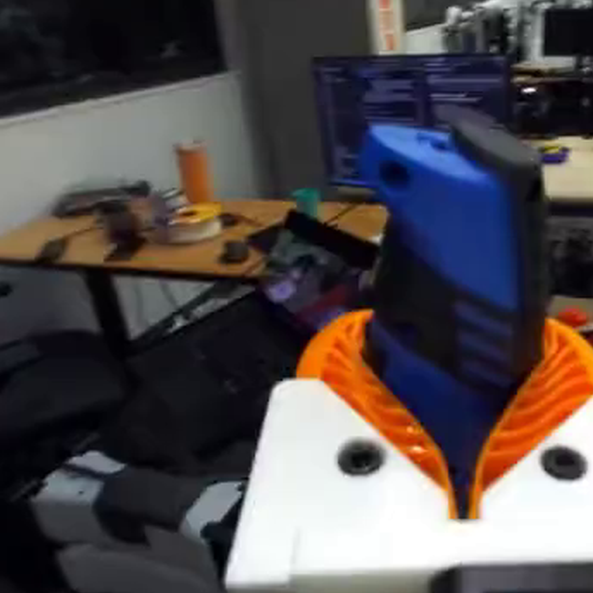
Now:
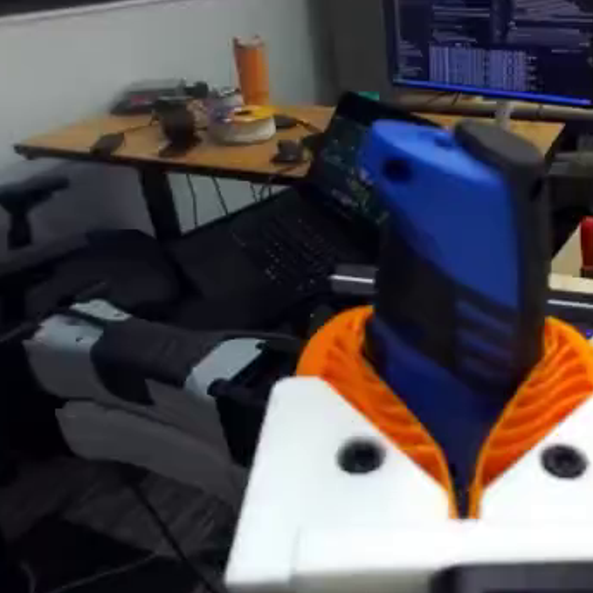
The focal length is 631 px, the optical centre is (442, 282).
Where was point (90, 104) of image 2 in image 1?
[31, 207]
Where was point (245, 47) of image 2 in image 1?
[187, 152]
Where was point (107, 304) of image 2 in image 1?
[102, 455]
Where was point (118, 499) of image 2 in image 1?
out of view
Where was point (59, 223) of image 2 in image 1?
[1, 329]
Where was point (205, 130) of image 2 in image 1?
[150, 230]
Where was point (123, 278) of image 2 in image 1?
[70, 382]
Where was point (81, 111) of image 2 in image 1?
[23, 214]
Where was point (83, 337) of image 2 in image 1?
[85, 490]
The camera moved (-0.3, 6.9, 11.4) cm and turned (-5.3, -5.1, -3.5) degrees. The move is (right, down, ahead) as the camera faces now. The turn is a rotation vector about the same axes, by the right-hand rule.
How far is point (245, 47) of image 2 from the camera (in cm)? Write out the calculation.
In image 1: (187, 152)
Lens distortion: small
Corrected for the turn = (187, 152) rotated by (5.3, 5.1, 3.5) degrees = (255, 81)
Disparity in y = 81 - 47 = 34 px
Pixels from centre = 81 - 282 = -201 px
Depth = (focal length * move down - pixels from centre * move ahead) / disparity = (631 * 6.9 - (-201) * 11.4) / 34 = (4353.9 - (-2291.4)) / 34 = 6645.3 / 34 = 195.5 cm
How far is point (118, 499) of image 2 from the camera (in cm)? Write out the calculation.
In image 1: out of view, so can't triangulate
Estimated depth ≈ 174.5 cm
